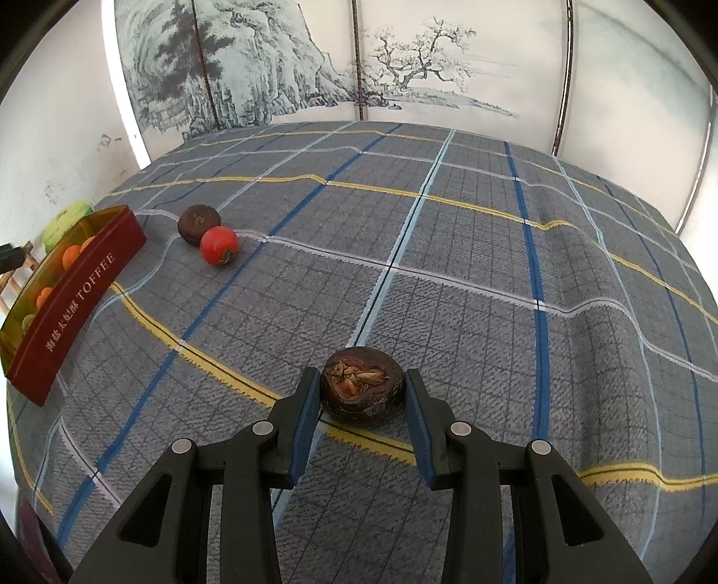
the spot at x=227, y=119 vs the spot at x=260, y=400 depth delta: 54.5 centimetres
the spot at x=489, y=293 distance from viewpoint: 16.6 centimetres
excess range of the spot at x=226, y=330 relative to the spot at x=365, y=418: 4.4 centimetres
